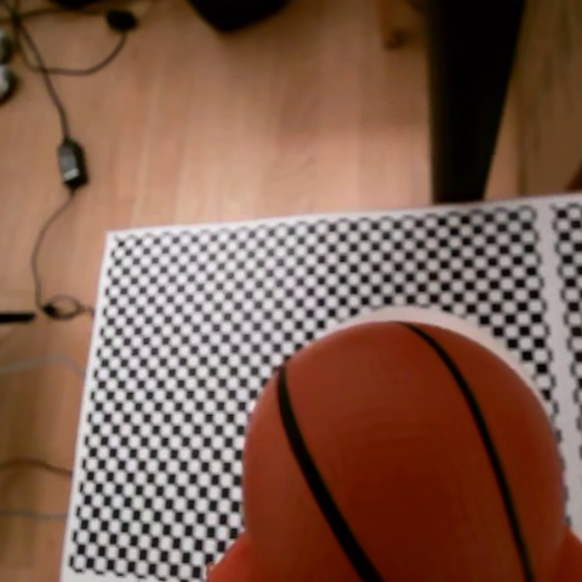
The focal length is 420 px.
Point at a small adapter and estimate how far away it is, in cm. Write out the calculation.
Location: (72, 169)
Edges: (67, 137), (75, 189)
Size in the image = √((75 - 67)² + (189 - 137)²) = 53 px
Physical size ≈ 13.5 cm
Distance from the camera = focal length · physical size / size in the image = 420 · 13.5 / 53 = 107.0 cm
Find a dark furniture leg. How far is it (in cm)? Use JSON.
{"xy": [473, 35], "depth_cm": 15.6}
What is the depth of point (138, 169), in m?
1.007
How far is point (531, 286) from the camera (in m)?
0.228
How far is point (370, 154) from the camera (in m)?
0.940
